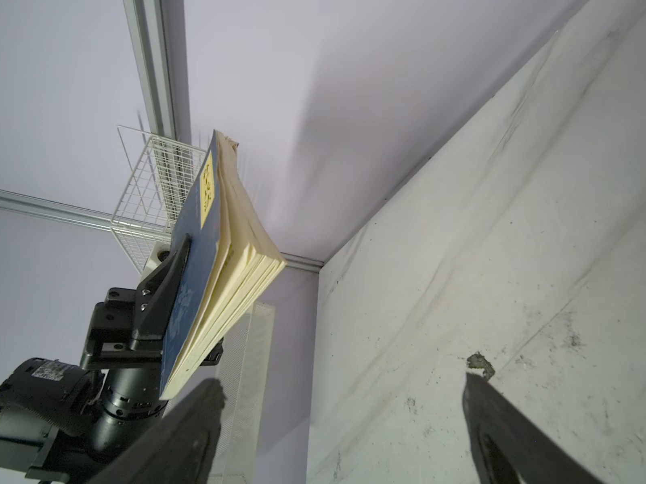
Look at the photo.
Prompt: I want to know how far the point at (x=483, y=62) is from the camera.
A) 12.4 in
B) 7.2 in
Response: A) 12.4 in

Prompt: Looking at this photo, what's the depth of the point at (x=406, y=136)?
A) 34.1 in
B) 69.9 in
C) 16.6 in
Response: C) 16.6 in

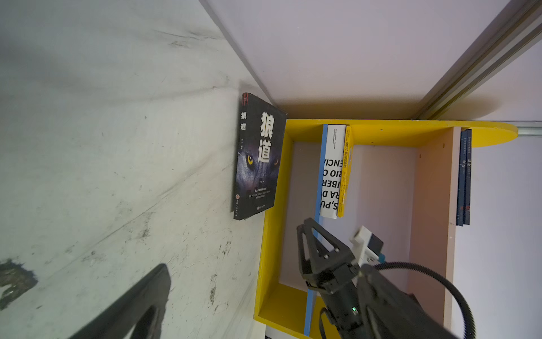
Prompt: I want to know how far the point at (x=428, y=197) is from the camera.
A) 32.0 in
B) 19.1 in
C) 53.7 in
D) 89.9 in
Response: B) 19.1 in

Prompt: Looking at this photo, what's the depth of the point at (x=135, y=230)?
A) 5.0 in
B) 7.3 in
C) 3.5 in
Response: B) 7.3 in

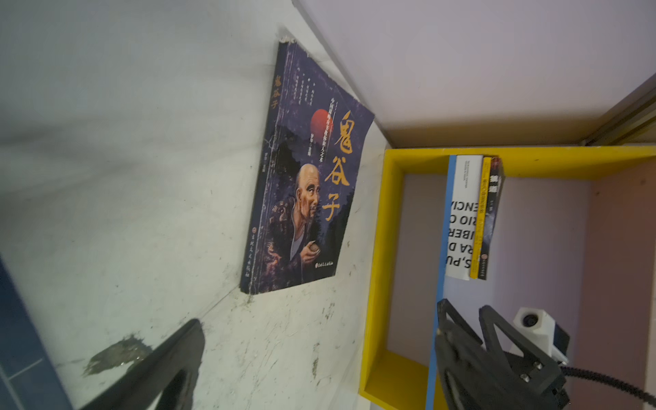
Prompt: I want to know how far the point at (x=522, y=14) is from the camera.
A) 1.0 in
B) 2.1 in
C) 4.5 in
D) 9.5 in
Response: D) 9.5 in

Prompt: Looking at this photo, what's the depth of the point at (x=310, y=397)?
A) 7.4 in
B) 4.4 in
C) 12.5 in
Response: C) 12.5 in

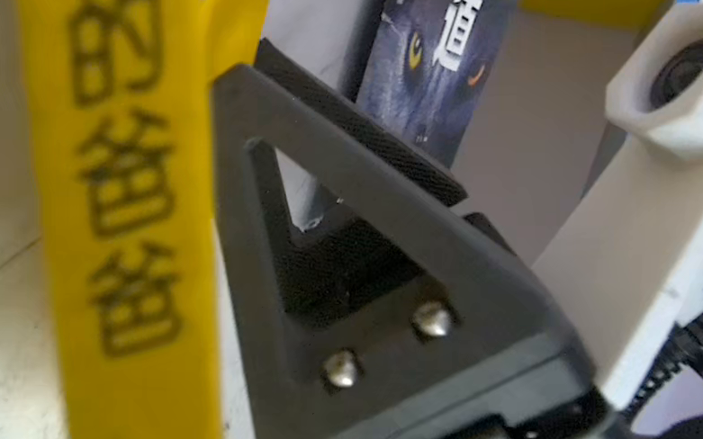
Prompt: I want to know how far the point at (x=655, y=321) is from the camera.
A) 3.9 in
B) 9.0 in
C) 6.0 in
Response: C) 6.0 in

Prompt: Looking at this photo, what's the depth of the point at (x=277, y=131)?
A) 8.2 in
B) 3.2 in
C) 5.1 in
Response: C) 5.1 in

